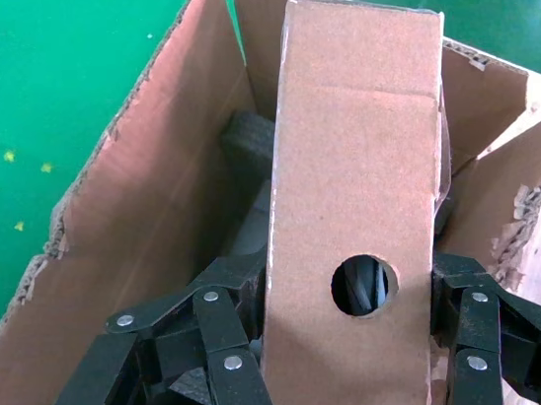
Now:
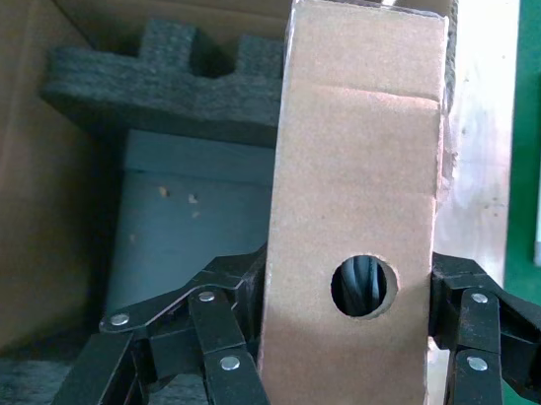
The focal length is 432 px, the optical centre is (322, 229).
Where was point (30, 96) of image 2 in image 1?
[212, 139]
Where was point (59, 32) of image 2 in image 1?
[244, 98]
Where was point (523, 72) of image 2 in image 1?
out of view
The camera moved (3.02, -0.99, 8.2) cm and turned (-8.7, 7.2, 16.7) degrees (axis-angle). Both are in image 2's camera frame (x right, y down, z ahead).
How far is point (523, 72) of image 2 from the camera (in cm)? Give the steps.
In image 1: out of view, so can't triangulate
Depth by eye: about 119.6 cm
